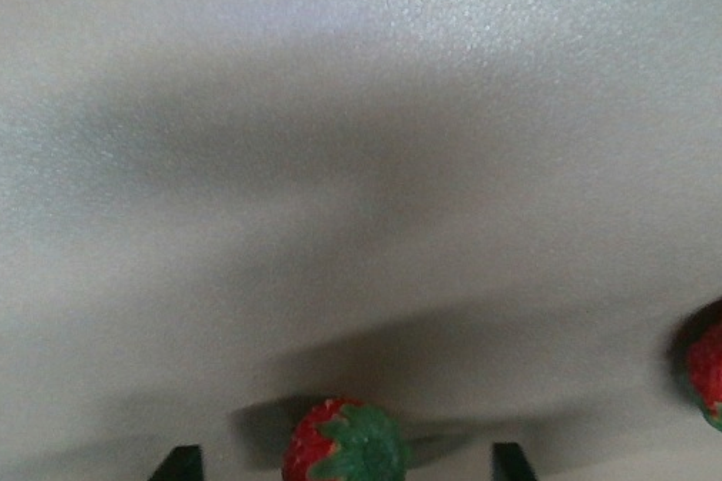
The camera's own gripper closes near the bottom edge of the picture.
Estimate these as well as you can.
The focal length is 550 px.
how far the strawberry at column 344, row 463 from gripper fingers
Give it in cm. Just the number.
3.1
